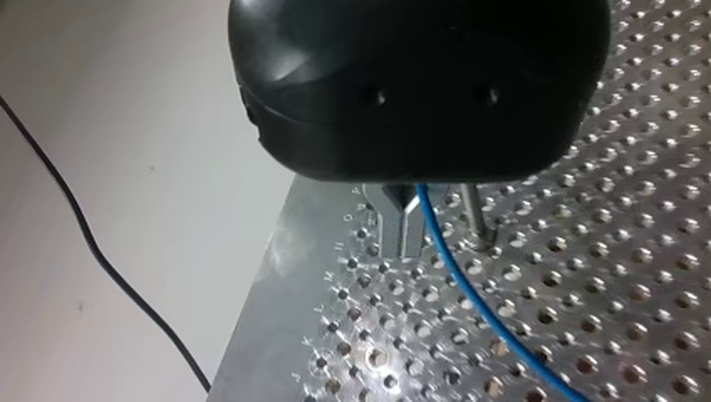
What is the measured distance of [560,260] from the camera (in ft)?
0.881

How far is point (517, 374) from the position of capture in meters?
0.250

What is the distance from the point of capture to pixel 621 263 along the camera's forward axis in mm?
259

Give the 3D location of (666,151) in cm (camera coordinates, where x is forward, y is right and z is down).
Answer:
(28.1, 16.8, -3.3)

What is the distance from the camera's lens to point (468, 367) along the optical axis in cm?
25.6

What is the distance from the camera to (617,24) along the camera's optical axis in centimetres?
33.2

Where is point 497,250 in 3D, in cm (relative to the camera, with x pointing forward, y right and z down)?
(28.3, 7.6, 2.1)

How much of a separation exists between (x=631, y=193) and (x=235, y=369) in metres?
0.239

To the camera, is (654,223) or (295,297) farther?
(295,297)

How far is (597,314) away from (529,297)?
33 millimetres

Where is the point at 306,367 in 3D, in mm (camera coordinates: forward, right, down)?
(280, -30, 86)

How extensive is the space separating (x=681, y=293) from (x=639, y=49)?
0.524 ft

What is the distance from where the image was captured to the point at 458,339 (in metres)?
0.267

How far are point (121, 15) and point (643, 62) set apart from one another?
1781 millimetres

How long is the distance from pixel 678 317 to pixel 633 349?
0.085 ft

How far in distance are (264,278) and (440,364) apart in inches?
4.74

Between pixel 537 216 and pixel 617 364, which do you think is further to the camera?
pixel 537 216

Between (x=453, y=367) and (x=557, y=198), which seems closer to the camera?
(x=453, y=367)

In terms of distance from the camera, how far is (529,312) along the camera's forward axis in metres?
0.260

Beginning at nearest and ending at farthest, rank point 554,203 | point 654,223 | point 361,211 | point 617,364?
point 617,364 < point 654,223 < point 554,203 < point 361,211

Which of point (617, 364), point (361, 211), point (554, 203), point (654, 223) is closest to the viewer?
point (617, 364)

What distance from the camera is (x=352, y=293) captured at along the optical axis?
294mm

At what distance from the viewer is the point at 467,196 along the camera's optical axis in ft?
0.830
